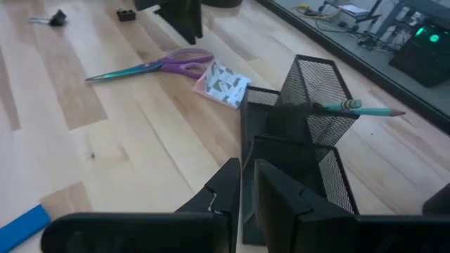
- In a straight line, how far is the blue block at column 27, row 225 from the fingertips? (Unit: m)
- 0.220m.
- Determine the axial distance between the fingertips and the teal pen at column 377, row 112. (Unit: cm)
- 9.5cm.
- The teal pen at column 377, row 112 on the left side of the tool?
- No.
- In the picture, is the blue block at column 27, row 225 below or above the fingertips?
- Below.
